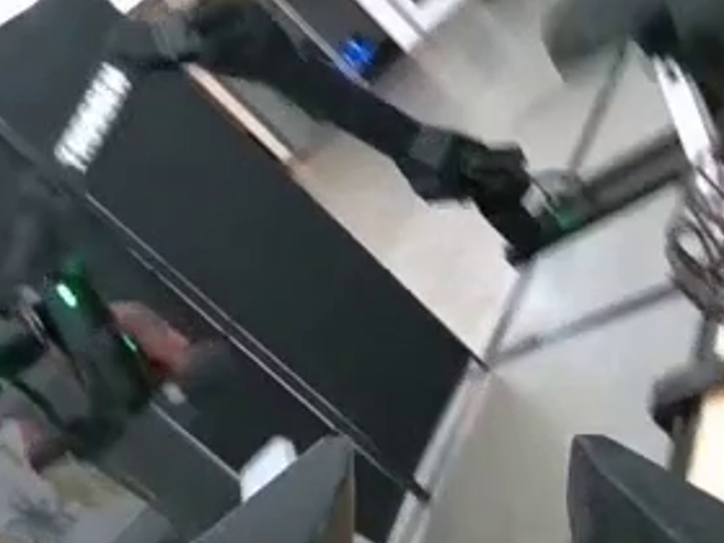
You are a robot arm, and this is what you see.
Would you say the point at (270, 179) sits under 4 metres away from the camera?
yes

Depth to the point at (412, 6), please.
around 5.22 metres

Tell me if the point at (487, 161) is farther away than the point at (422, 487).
no

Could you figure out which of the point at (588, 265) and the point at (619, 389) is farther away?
the point at (588, 265)

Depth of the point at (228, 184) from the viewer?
around 2.46 metres

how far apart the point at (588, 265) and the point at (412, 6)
around 2.91 metres

